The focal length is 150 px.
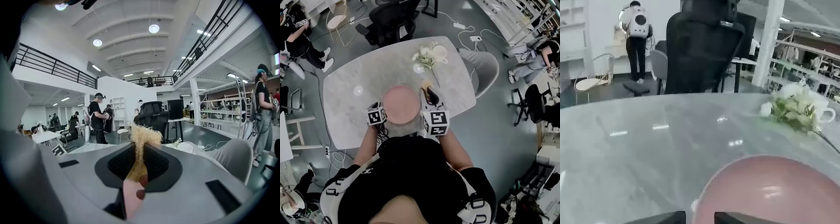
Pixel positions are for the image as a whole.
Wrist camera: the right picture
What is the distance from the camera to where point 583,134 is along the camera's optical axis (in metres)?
0.288

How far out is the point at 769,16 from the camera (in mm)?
2865

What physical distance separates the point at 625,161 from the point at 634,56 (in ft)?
9.759

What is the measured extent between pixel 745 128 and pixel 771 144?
0.077 m

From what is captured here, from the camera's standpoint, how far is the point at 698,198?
188 mm

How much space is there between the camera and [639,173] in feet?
0.709

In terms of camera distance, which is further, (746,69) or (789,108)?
(746,69)

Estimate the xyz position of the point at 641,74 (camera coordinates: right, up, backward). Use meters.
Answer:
(-1.162, 0.771, -2.948)

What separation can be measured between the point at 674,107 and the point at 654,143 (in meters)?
0.169

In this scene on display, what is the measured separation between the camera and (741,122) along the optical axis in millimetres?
397

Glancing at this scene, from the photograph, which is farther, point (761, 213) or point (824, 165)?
point (824, 165)

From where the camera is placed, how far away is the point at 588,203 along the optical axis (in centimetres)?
15.6

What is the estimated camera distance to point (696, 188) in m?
0.203

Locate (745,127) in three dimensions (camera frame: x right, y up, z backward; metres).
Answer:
(0.117, -0.038, -0.376)

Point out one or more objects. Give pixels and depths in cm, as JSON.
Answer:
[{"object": "plate", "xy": [791, 201], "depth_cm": 18.3}]

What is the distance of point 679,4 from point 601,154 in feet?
11.789

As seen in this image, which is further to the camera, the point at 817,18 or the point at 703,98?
the point at 817,18

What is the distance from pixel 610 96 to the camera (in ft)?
7.398
